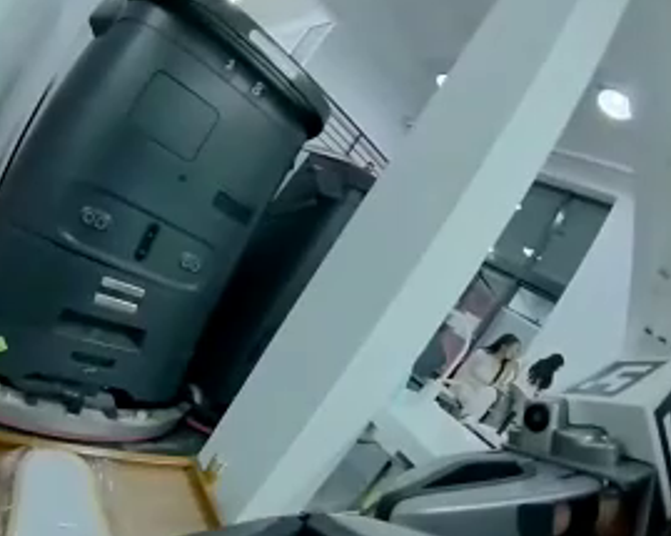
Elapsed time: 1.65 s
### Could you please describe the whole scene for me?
The view is tilted and shows a bright indoor space with white walls and round ceiling lights. A large dark machine stands on the left, with a pale beam or column crossing the middle. People with dark hair can be seen in the background on the right, beyond some grey and black equipment.

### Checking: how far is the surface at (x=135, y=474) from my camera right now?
35.7 cm.

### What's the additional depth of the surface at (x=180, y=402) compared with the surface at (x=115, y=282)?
32.3 cm.

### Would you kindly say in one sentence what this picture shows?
It shows a tilted view of an indoor room with large dark equipment, a pale diagonal column and people in the background.

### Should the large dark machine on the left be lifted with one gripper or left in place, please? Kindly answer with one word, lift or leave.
Leave

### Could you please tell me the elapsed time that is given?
1.65 seconds

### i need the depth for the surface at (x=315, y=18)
514.4 cm.

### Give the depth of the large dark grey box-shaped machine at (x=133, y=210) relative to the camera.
70.1 cm.

